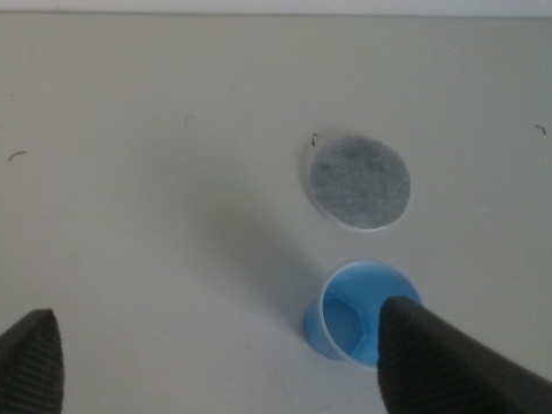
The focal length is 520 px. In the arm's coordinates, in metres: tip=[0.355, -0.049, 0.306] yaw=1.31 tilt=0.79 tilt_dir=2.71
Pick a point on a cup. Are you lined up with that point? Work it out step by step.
Cup: at (362, 328)
Where the gripper would land if lowered vertically: (154, 406)
Gap right in the picture ≈ 0.159 m
Gap up in the picture ≈ 0.052 m
Picture right, in the arm's axes = (cos(yaw), sin(yaw)) = (cos(1.31), sin(1.31)) = (0.258, 0.966)
Picture up, in the arm's axes = (-sin(yaw), cos(yaw)) = (-0.966, 0.258)
Move = gap right × picture right + gap up × picture up = 0.159 × (0.258, 0.966) + 0.052 × (-0.966, 0.258) = (-0.009, 0.167) m
Target = tip + move = (0.355, -0.049) + (-0.009, 0.167) = (0.346, 0.118) m
Distance to move = √((-0.009)² + 0.167²) = 0.167 m
Lined up (within 0.02 m)? 0.167 ≥ 0.02, so no
